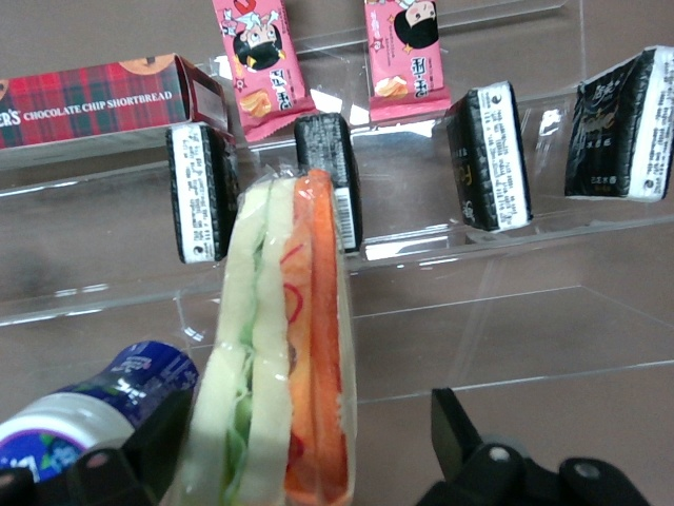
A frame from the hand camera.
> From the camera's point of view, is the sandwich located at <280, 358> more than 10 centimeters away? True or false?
True.
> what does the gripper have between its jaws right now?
it doesn't look like it's gripping anything, the jaws are wide apart.
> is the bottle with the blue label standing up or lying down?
it's lying on its side.
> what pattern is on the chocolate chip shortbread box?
red and dark plaid
